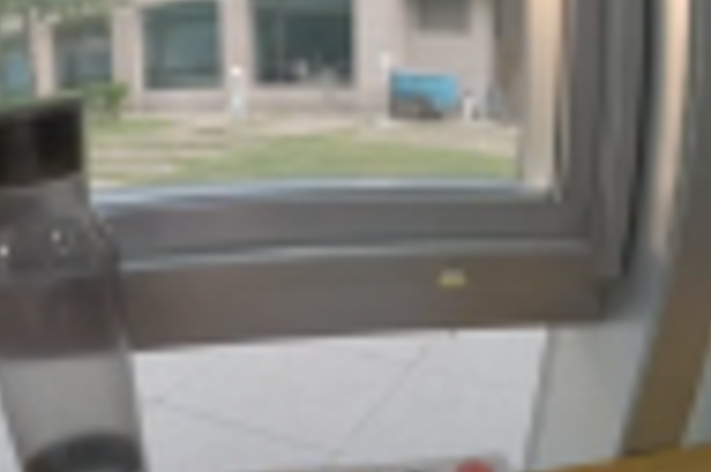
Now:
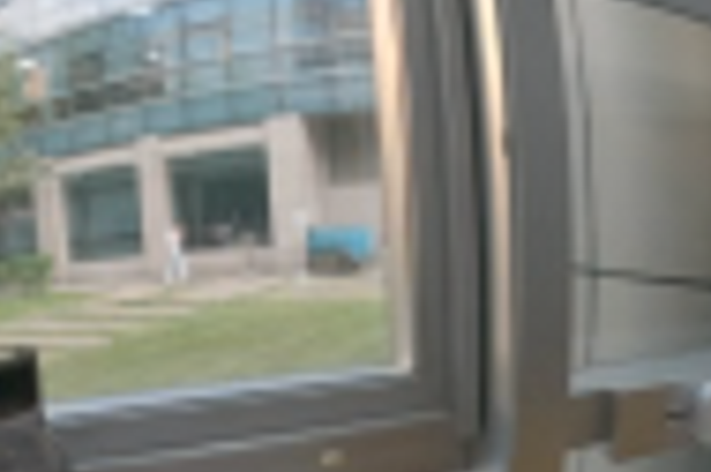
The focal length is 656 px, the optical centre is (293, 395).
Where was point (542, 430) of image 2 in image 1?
[695, 286]
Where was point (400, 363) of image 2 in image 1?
[536, 183]
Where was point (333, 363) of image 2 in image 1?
[456, 170]
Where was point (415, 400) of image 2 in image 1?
[551, 227]
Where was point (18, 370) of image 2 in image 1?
[49, 122]
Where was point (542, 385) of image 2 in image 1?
[703, 233]
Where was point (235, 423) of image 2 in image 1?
[335, 226]
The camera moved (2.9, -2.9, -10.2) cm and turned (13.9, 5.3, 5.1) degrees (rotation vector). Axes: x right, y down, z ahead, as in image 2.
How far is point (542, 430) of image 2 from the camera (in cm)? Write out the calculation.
Match in image 1: (695, 286)
Lens distortion: too large to triangulate
Estimated depth: about 52.3 cm
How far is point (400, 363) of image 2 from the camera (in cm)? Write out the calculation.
Match in image 1: (536, 183)
Lens distortion: too large to triangulate
Estimated depth: about 57.7 cm
